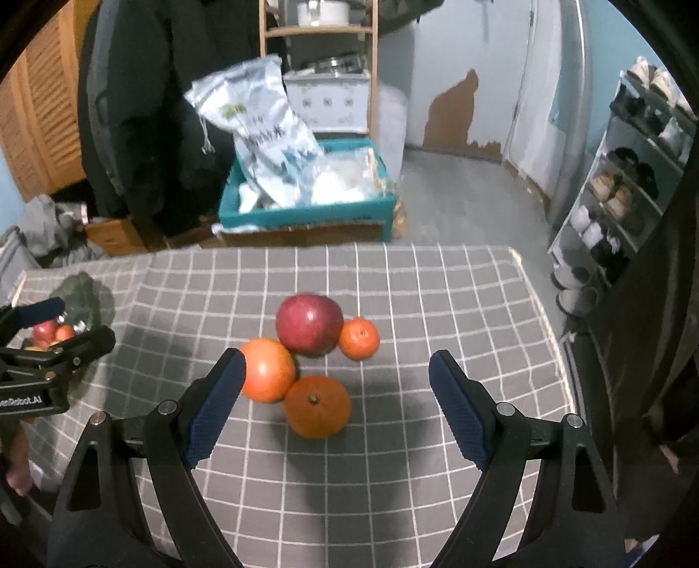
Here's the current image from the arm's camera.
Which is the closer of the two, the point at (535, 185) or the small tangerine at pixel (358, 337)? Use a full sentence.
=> Looking at the point at (535, 185) and the small tangerine at pixel (358, 337), the camera sits closer to the small tangerine at pixel (358, 337).
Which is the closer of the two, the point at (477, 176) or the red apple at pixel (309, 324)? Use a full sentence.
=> Looking at the point at (477, 176) and the red apple at pixel (309, 324), the camera sits closer to the red apple at pixel (309, 324).
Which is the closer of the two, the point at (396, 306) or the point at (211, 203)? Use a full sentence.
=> Looking at the point at (396, 306) and the point at (211, 203), the camera sits closer to the point at (396, 306).
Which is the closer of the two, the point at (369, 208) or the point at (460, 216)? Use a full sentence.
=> Looking at the point at (369, 208) and the point at (460, 216), the camera sits closer to the point at (369, 208).
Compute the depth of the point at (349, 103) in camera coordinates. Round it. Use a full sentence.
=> Looking through the camera, the point at (349, 103) is about 23 inches away.
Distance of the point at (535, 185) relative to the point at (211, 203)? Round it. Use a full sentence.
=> The point at (535, 185) lies at a distance from the point at (211, 203) of about 67 inches.
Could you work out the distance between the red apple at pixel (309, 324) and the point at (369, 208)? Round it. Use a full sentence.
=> In the real scene, the red apple at pixel (309, 324) and the point at (369, 208) are separated by 13 inches, point to point.
